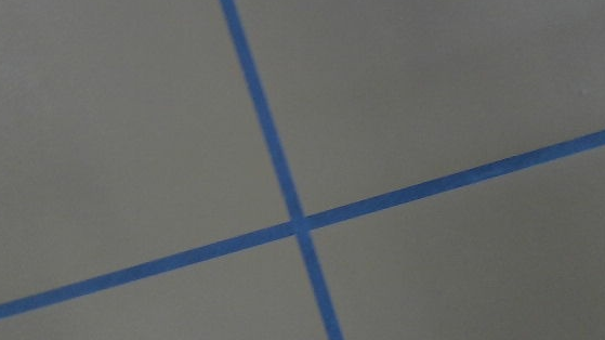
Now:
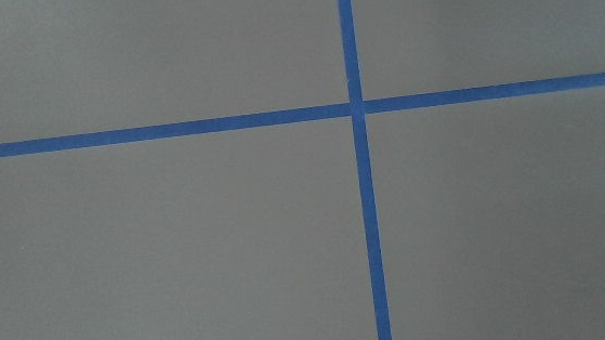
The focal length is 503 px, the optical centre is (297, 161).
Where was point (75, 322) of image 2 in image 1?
out of view
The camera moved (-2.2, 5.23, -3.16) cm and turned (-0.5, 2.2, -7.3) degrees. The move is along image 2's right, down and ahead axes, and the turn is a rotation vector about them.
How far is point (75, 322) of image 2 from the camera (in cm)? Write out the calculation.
In image 1: out of view, so can't triangulate
Depth by eye ≈ 36.9 cm
